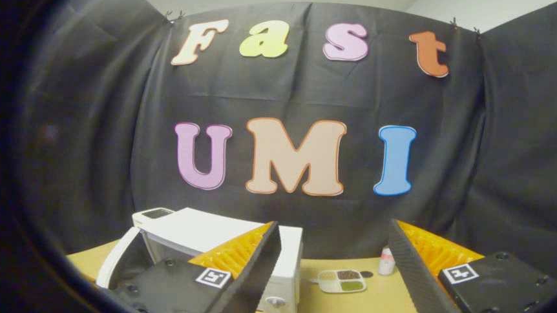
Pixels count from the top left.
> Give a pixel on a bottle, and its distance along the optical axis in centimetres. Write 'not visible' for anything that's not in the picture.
<385, 262>, 61 centimetres
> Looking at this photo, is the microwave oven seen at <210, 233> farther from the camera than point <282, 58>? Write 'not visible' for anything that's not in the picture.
no
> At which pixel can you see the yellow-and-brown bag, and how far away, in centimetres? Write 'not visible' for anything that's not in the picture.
not visible
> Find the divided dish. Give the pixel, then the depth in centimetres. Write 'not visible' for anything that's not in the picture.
<342, 282>, 60 centimetres
